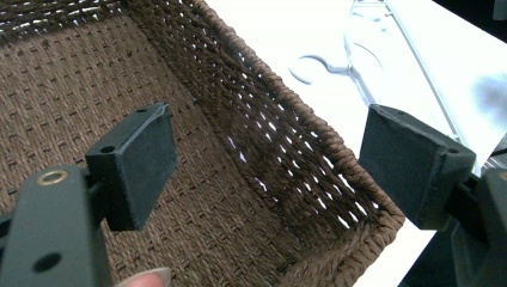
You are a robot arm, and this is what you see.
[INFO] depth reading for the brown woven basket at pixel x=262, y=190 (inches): 9
